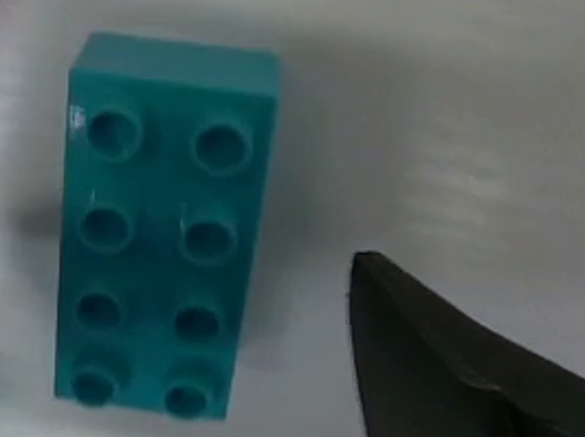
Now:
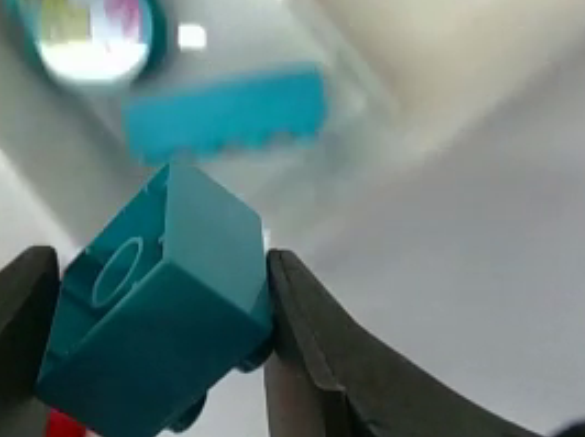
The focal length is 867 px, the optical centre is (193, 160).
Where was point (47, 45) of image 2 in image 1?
out of view
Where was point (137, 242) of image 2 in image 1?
moved
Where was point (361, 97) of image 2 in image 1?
out of view
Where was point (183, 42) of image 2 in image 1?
out of view
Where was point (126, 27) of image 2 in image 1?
out of view
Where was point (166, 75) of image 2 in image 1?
out of view
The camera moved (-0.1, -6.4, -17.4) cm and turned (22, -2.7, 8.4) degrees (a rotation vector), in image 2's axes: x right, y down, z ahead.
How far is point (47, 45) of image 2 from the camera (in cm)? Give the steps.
Match in image 1: out of view, so can't triangulate
Depth by eye ≈ 27.1 cm
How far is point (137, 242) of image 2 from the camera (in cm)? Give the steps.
Match in image 1: it moved, so can't triangulate
Depth by eye ≈ 12.7 cm
